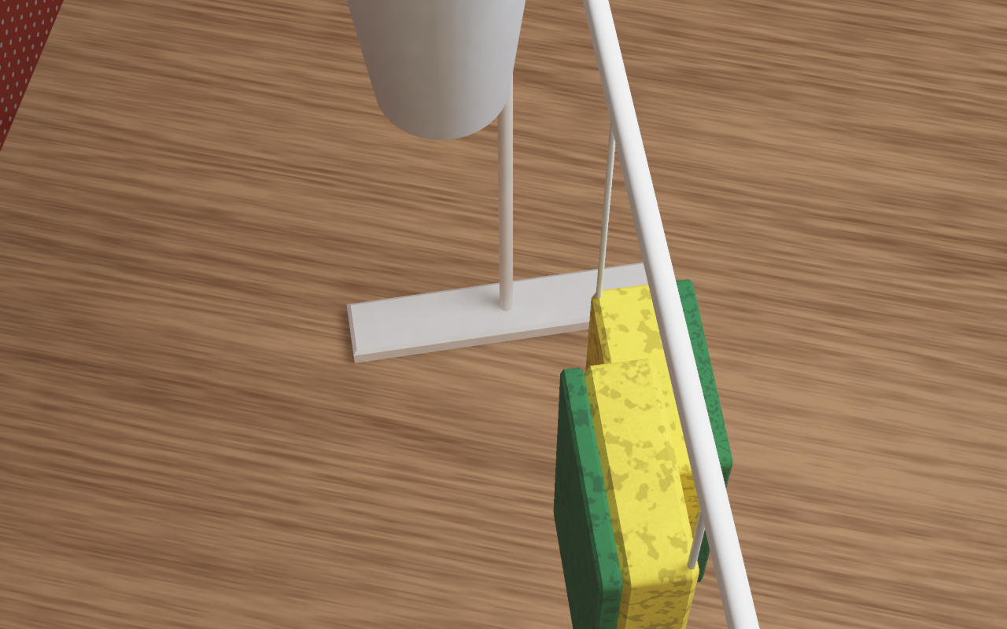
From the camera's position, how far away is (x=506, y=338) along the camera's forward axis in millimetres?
913

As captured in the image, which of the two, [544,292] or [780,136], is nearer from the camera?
[544,292]

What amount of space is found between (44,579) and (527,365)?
0.257 metres

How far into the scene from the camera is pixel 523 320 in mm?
910

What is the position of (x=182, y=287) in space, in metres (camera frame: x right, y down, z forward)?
(-0.166, -0.014, 0.934)

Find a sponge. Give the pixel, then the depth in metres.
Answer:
(621, 502), 0.451 metres

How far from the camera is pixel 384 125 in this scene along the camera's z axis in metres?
0.983

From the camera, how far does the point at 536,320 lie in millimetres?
910

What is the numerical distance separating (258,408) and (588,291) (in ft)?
0.580

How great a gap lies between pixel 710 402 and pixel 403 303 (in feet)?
1.326

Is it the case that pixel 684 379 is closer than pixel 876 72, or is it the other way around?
pixel 684 379

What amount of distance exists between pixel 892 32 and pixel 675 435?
55.3 centimetres

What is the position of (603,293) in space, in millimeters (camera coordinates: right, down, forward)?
(30, -6, 546)

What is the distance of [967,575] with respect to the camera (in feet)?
2.807

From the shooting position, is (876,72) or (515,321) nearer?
(515,321)

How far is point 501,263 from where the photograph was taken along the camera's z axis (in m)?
0.872

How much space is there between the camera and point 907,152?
973 millimetres

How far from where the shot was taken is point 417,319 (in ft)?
2.987
